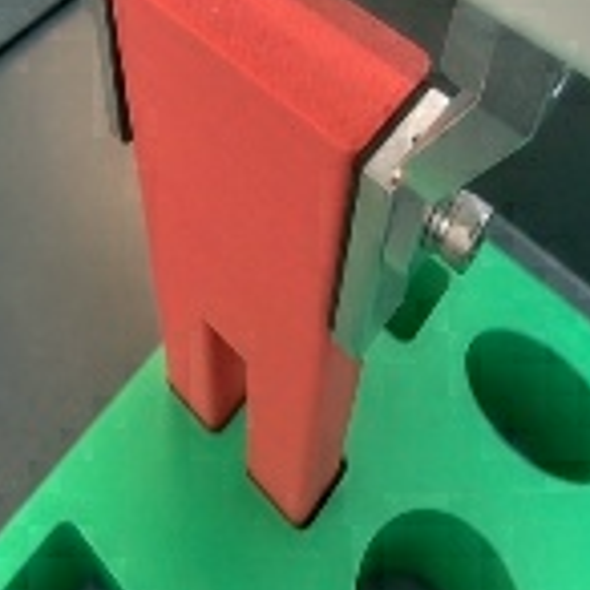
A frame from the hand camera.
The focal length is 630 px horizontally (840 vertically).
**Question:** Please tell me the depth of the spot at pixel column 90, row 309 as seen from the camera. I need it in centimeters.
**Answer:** Approx. 30.2 cm

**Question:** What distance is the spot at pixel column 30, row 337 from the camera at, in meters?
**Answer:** Approx. 0.293 m

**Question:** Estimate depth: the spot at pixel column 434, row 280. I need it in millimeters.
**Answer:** Approx. 276 mm

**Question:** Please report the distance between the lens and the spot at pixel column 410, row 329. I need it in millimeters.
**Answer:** Approx. 303 mm

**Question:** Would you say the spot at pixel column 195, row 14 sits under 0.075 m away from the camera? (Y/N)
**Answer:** N

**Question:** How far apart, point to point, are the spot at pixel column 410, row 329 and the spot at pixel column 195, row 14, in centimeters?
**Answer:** Approx. 20.4 cm

